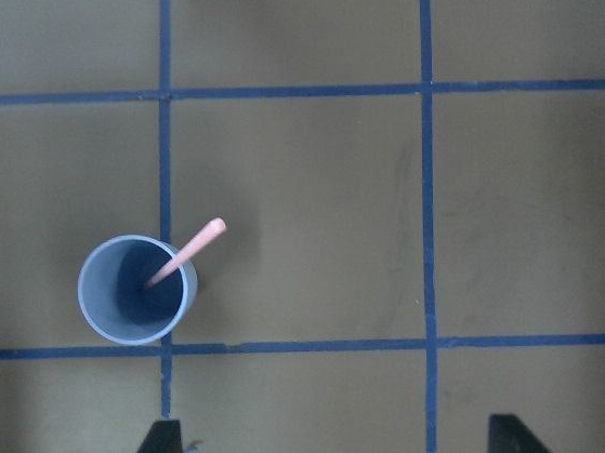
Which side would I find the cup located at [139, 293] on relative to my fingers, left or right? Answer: left
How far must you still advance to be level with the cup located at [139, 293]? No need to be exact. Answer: 12 inches
